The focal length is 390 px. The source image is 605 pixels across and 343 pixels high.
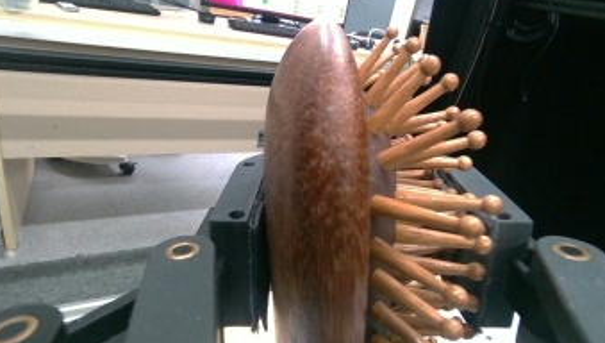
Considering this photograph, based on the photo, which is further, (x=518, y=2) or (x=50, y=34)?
(x=518, y=2)

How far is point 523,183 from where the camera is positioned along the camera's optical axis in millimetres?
1326

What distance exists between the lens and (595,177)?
44.03 inches

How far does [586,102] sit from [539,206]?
364 millimetres

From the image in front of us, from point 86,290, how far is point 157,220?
38.5 cm

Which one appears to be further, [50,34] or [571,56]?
[571,56]

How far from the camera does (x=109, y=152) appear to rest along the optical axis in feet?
4.13

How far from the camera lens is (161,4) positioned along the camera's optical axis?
1.55 metres

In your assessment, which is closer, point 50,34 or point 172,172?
point 50,34

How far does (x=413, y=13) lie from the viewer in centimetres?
453.5

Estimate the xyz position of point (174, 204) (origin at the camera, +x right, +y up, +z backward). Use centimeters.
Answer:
(-53.4, -13.7, -162.4)

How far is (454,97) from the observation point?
4.229 feet

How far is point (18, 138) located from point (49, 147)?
0.08 meters

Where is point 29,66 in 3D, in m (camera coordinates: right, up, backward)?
(-0.544, 0.208, -0.773)

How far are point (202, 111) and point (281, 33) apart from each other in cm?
42.9

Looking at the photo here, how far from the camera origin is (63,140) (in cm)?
118.4

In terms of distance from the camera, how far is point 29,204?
57.34 inches
